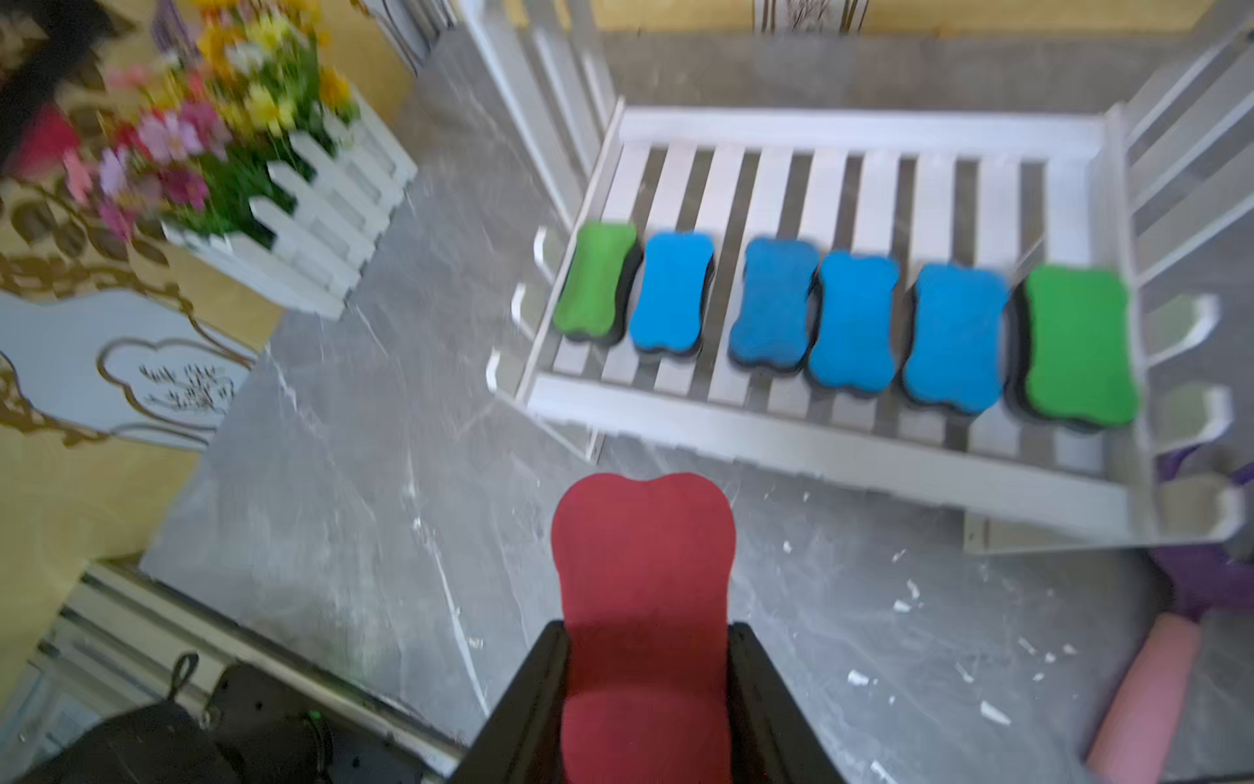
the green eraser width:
0.038 metres
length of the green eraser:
0.072 metres
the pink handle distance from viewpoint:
0.255 metres
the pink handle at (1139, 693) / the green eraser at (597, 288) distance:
0.382 metres
